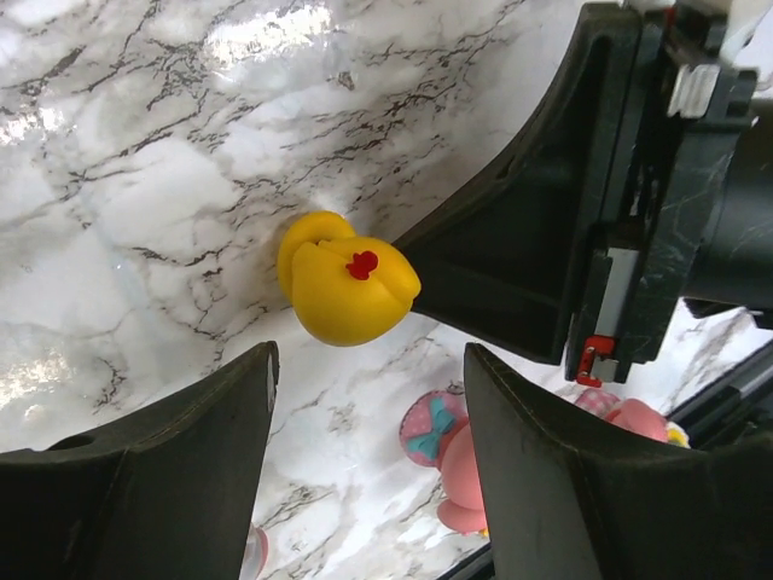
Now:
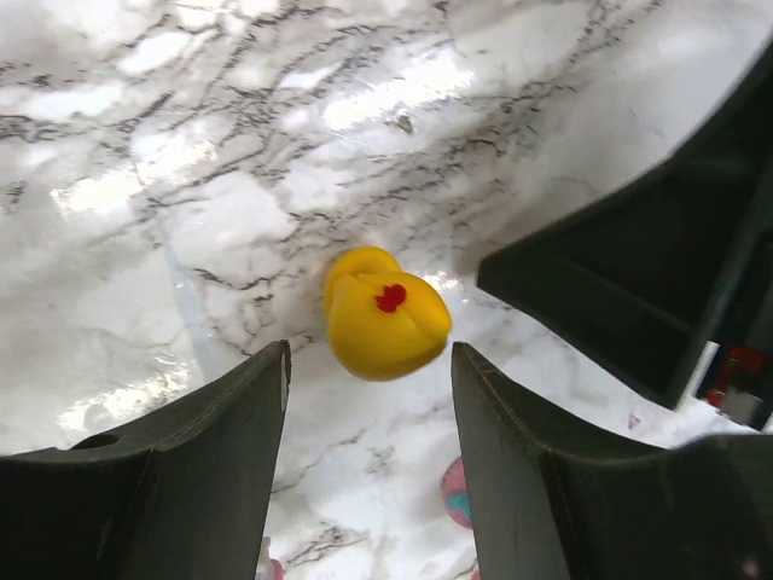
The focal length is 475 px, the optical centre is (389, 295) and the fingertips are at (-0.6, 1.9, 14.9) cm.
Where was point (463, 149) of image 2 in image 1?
[404, 105]
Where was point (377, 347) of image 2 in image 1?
[349, 315]
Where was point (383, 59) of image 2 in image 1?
[320, 10]
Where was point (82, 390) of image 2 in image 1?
[17, 390]
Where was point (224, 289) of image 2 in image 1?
[168, 266]
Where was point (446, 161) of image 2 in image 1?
[388, 118]
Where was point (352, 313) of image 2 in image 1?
[321, 283]
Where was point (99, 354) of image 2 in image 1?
[32, 350]
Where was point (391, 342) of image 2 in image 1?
[364, 309]
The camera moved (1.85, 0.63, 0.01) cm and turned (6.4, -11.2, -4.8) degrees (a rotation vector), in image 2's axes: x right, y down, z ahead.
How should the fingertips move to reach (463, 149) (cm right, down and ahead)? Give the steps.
Match in image 1: (404, 105)
Lens distortion: small
Without the rotation = (404, 105) rotated by (-6.4, 11.2, 4.8) degrees = (510, 166)
Disparity in x = 510 − 463 = 47 px
Pixels from centre = 510 − 389 = 121 px
Depth = (focal length × move right − pixels from centre × move ahead) / disparity = (475 × 1.85 − 121 × 0.01) / 47 = (878.75 − 1.21) / 47 = 877.54 / 47 = 18.7 cm
Right of the camera = (x − centre x) × depth / focal length = (463 − 389) × 18.7 / 475 = 2.9 cm
Down from the camera = (y − centre y) × depth / focal length = (149 − 295) × 18.7 / 475 = -5.7 cm
From the fingertips = (right, down, depth) − fingertips = (2.9, -5.7, 18.7) − (-0.6, 1.9, 14.9) = (3.5, -7.6, 3.8) cm
Between the fingers? no
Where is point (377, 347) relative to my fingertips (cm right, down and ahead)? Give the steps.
Match in image 1: (349, 315)
Lens distortion: small
Without the rotation = (349, 315) rotated by (-6.4, 11.2, 4.8) degrees = (438, 369)
Disparity in x = 438 − 377 = 61 px
Pixels from centre = 438 − 389 = 49 px
Depth = (focal length × move right − pixels from centre × move ahead) / disparity = (475 × 1.85 − 49 × 0.01) / 61 = (878.75 − 0.49) / 61 = 878.26 / 61 = 14.4 cm
Right of the camera = (x − centre x) × depth / focal length = (377 − 389) × 14.4 / 475 = -0.4 cm
Down from the camera = (y − centre y) × depth / focal length = (347 − 295) × 14.4 / 475 = 1.6 cm
From the fingertips = (right, down, depth) − fingertips = (-0.4, 1.6, 14.4) − (-0.6, 1.9, 14.9) = (0.2, -0.3, -0.5) cm
Between the fingers? yes
